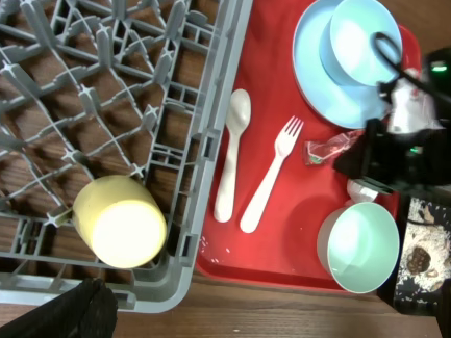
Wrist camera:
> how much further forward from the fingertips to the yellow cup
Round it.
6 inches
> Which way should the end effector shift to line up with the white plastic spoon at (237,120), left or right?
Left
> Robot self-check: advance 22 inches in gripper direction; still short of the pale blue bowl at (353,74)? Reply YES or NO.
NO
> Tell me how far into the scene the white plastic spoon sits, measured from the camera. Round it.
16 inches
